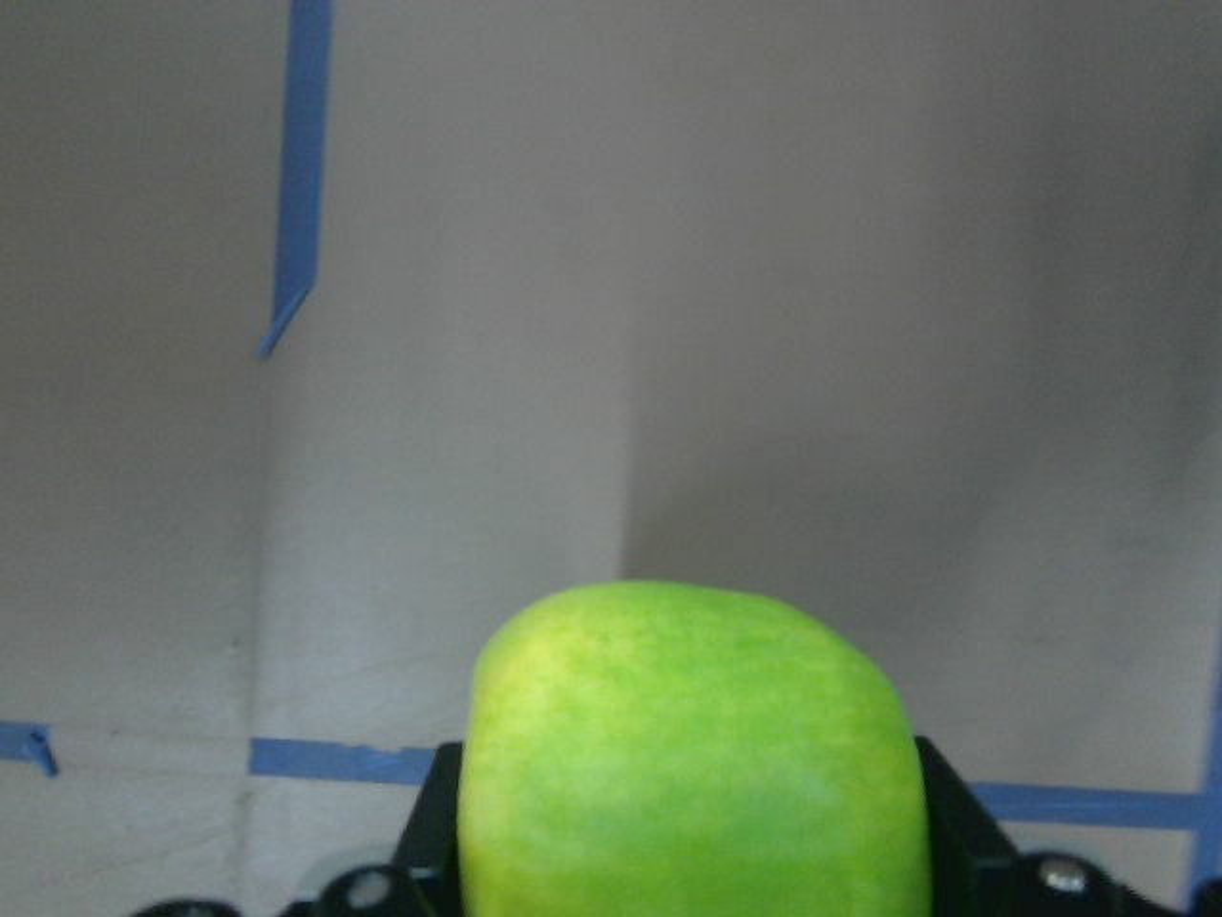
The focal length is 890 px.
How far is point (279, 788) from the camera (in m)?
0.225
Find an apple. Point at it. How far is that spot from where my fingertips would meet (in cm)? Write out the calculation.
Where the fingertips would meet: at (680, 778), depth ≈ 16.0 cm
Apple: at (684, 753), depth ≈ 13.3 cm
Forward = object depth − fingertip depth = 13.3 − 16.0 = -2.7 cm
Right of the fingertips ≈ -0.1 cm
Down from the fingertips ≈ -1.3 cm
Total distance = √(forward² + right² + down²) = √((-2.7)² + (-0.1)² + (-1.3)²) = 3.0 cm
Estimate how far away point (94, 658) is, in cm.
22.0
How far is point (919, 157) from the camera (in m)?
0.211
